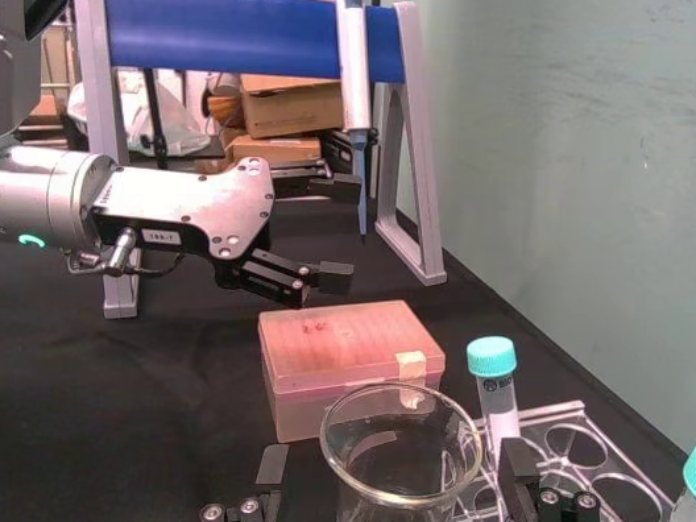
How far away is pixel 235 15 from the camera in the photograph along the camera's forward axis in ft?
1.449

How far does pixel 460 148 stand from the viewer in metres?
1.287

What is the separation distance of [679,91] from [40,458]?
84.0 centimetres

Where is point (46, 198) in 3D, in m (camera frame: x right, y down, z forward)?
(-0.160, -0.033, 0.283)

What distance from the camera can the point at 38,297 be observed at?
0.490m

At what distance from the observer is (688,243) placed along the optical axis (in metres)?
0.712

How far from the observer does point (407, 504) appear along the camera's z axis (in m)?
0.121

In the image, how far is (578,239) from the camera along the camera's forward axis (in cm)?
92.3

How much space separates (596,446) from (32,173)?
34.5 centimetres

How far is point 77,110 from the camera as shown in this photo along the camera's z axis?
1160 mm

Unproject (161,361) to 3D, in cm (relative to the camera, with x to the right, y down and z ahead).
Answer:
(-14.5, 7.9, 40.8)

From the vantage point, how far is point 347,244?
0.643 m

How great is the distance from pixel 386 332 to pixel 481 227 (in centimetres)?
91.9

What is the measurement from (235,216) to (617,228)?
29.23 inches

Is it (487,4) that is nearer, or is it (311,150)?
(487,4)

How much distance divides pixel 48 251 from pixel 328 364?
402 millimetres

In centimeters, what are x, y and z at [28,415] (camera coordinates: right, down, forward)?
(-21.2, 10.3, 34.9)

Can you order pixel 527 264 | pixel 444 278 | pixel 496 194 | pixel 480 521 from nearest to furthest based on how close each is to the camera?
pixel 480 521, pixel 444 278, pixel 527 264, pixel 496 194

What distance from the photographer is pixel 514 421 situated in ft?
0.772

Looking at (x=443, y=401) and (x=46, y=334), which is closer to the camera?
(x=443, y=401)

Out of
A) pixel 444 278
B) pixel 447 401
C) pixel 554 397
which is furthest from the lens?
pixel 444 278

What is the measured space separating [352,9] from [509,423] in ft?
1.196
